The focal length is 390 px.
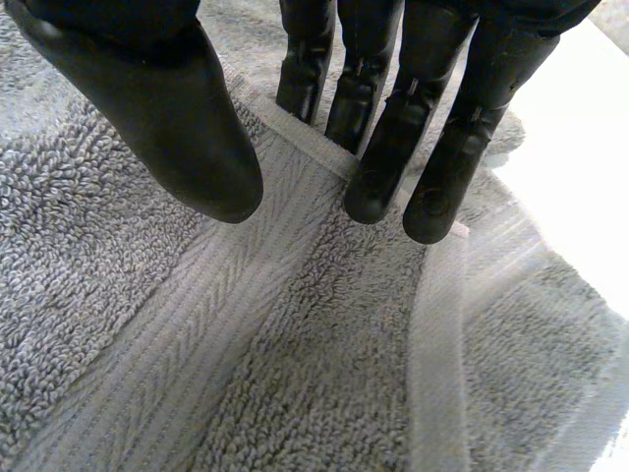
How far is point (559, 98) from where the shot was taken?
37.9 cm

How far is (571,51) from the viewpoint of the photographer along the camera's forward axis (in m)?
0.452

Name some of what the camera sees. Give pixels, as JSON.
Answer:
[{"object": "flatter woven band", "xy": [226, 285]}]

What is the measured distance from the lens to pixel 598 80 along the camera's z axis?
0.432 metres

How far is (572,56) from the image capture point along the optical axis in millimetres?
445

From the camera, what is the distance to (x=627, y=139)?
38.0 centimetres

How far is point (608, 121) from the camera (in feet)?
1.266

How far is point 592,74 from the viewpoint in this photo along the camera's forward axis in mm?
435
